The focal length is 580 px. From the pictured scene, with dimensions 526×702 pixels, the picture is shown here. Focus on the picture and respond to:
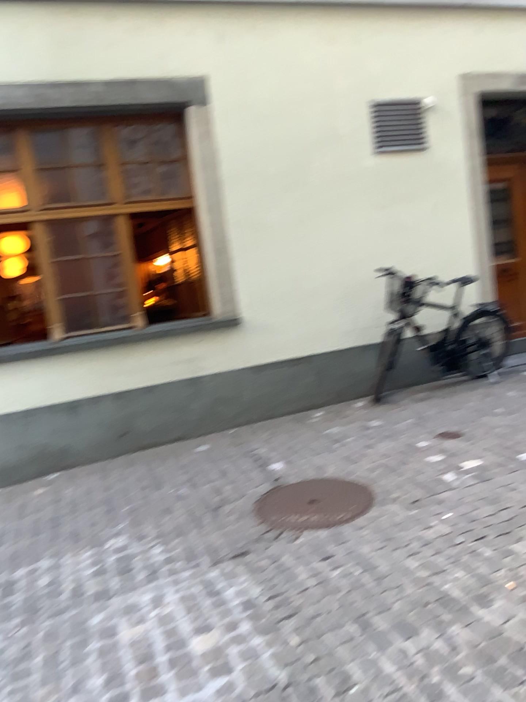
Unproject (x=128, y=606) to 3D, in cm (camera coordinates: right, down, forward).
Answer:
(-60, 118, 262)

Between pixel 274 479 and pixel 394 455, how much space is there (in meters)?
0.86

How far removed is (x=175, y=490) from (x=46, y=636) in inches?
61.0

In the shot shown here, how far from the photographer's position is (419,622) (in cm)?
213

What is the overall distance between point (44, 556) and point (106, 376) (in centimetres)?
190

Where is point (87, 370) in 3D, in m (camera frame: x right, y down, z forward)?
(-1.46, 0.23, 4.90)

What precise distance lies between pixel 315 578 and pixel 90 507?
193 centimetres

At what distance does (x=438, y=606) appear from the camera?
86.9 inches

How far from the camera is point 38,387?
478 cm

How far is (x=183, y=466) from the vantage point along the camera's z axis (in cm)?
450

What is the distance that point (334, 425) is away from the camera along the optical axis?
499 cm

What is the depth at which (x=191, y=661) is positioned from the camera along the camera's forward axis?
7.04 ft

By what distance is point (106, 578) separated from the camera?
9.58 ft

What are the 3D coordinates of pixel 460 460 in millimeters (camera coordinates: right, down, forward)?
(1277, 754, 3748)

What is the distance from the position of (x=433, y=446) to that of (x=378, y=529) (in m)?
1.28

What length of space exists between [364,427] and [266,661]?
2.86 metres

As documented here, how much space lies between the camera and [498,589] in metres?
2.24

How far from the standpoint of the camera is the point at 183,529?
11.1 ft
